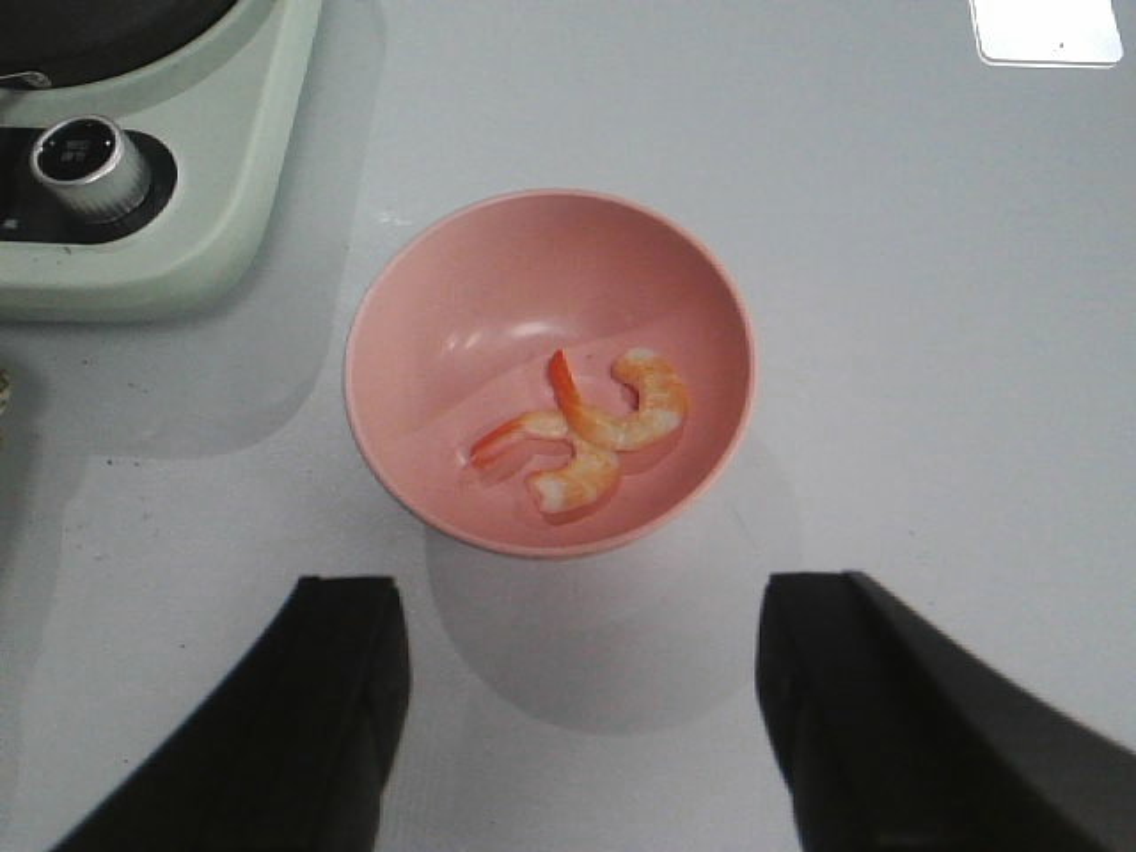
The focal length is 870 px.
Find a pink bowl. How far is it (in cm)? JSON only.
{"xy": [444, 302], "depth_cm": 32.0}
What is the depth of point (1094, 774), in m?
0.072
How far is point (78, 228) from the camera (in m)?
0.310
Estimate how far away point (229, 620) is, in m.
0.311
